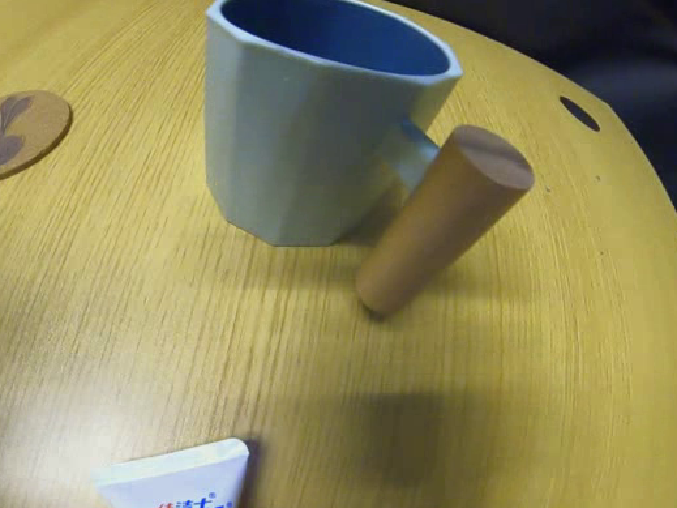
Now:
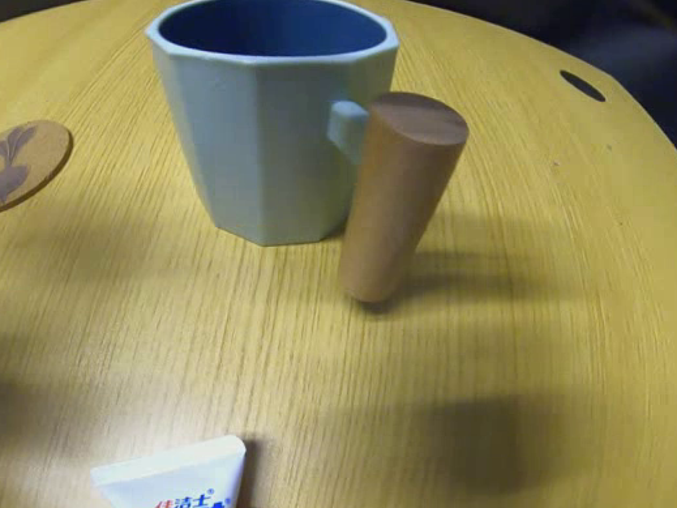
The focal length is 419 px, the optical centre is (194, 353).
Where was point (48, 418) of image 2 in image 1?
[38, 410]
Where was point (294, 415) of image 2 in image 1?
[299, 417]
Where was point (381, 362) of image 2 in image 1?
[384, 368]
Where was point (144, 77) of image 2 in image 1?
[152, 58]
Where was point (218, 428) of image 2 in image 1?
[223, 429]
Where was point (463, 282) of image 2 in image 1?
[458, 297]
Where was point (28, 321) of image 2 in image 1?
[17, 305]
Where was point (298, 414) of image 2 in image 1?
[302, 416]
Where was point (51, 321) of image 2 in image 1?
[44, 307]
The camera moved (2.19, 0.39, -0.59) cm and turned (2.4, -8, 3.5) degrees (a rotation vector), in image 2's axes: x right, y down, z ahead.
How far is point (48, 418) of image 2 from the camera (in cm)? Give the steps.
Same point in image 1: (38, 410)
Lens distortion: too large to triangulate
Depth ≈ 14.9 cm
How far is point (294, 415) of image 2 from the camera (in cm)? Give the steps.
Same point in image 1: (299, 417)
Lens distortion: too large to triangulate
Depth ≈ 13.5 cm
